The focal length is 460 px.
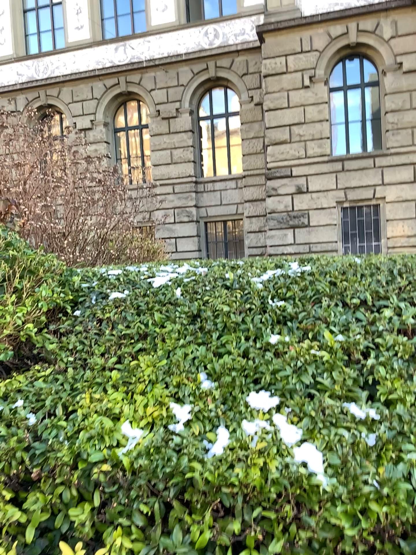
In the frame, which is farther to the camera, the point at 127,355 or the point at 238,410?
the point at 127,355

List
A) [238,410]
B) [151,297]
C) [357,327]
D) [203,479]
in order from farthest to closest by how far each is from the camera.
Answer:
[151,297] → [357,327] → [238,410] → [203,479]

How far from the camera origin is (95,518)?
2.04 meters

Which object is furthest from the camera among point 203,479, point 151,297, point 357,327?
point 151,297

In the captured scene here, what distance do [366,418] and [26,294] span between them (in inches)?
85.7

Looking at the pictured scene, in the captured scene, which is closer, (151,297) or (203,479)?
(203,479)

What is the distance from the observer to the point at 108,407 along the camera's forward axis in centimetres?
226

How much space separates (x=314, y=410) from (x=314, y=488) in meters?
0.38

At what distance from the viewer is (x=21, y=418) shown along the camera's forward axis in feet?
7.62

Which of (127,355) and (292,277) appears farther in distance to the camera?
(292,277)

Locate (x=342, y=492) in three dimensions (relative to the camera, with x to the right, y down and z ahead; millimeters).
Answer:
(517, 844, 1757)

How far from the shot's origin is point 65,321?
2.89 m

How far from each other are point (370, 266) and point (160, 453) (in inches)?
78.9

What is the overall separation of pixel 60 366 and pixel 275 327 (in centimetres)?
123

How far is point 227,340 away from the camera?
2539 millimetres

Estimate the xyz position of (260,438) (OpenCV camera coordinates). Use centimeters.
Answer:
(23, 72, 200)

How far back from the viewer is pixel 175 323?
273 cm

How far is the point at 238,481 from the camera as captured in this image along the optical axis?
6.10 feet

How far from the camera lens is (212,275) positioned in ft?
10.9

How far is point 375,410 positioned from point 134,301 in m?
1.64

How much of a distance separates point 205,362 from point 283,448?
2.14 feet

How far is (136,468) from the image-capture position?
200 cm

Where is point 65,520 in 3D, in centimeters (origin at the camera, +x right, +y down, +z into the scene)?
(-65, 114, 211)
